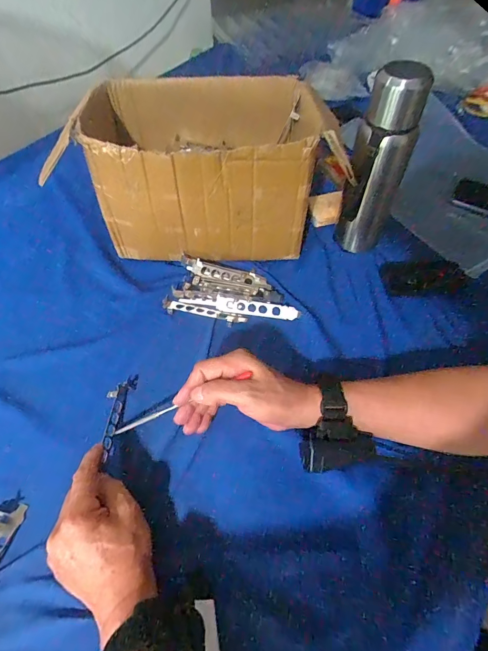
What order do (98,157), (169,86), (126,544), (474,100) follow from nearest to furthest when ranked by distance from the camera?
(126,544) → (98,157) → (169,86) → (474,100)

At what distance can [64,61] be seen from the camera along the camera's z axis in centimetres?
107.9

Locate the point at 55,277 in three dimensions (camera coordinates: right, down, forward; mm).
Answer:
(-293, -75, 550)

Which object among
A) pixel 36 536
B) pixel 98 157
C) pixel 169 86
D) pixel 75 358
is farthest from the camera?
pixel 169 86

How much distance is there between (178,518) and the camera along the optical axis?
0.373 meters

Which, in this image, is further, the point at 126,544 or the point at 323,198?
the point at 323,198

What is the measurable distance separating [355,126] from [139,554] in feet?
2.440

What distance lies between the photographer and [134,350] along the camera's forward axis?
477mm

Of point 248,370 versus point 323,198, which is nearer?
point 248,370

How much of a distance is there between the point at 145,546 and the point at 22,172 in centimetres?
68.3

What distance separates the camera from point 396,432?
0.381 m

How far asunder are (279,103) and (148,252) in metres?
0.299

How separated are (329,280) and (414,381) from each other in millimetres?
204

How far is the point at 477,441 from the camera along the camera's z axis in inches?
14.45

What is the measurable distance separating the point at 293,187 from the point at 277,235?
8.3 cm

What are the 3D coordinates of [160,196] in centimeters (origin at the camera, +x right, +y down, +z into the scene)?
(-10.6, -16.4, 45.1)

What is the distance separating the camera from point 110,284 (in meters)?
0.537

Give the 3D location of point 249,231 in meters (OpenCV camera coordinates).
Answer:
(0.007, -0.136, 0.514)

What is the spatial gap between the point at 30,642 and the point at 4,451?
185mm

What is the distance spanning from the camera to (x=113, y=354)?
474 mm

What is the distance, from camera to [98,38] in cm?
96.7

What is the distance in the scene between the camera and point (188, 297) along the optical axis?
0.527m
